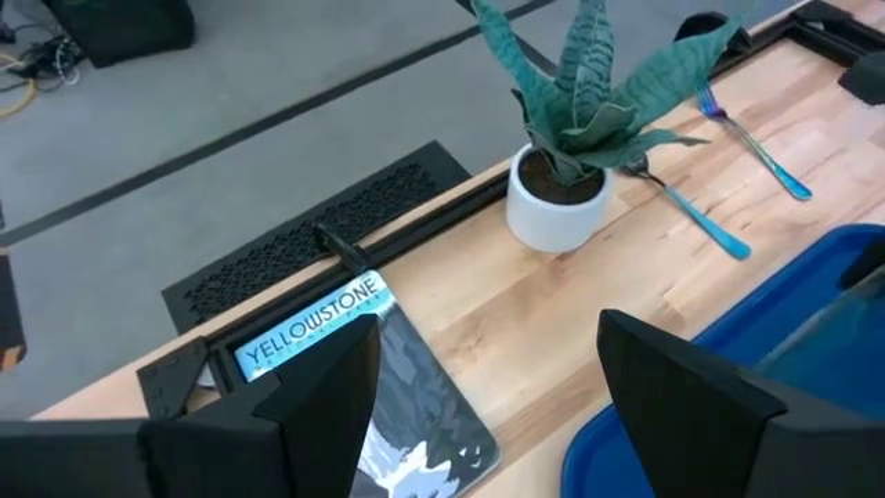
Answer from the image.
1. The Yellowstone book at (418,388): nearer than 500 mm to the end effector's fingertips? Return a boolean.
true
